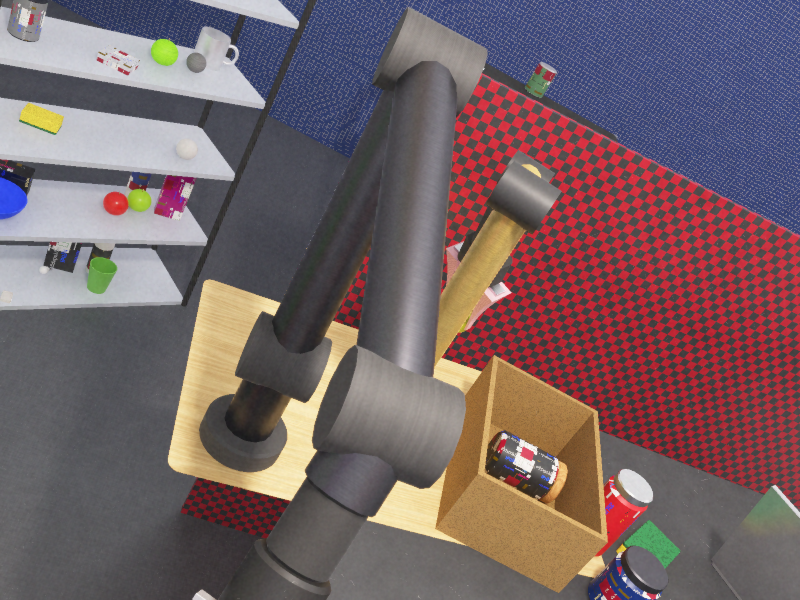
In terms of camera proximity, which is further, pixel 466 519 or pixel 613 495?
pixel 613 495

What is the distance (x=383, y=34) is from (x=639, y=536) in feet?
11.015

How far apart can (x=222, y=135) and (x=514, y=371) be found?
298.2 centimetres

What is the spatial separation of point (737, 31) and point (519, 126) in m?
2.929

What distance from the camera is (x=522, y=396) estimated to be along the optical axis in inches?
51.84

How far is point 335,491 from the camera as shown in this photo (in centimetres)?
58.7

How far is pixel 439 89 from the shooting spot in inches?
30.56

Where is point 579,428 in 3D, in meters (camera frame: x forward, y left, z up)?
(1.326, -0.302, -0.216)

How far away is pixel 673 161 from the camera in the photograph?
4215 mm

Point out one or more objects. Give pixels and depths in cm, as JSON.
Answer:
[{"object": "jar", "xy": [525, 467], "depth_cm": 119.9}]

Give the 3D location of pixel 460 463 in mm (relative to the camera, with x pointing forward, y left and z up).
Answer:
(1148, -88, -238)

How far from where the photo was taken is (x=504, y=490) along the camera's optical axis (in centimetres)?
104.3

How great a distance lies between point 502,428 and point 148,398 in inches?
53.12

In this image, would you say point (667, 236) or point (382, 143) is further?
point (667, 236)

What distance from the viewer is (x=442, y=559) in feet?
3.475

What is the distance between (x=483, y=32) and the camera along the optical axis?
4017 mm

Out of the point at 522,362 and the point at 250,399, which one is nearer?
the point at 250,399

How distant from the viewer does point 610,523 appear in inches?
45.84
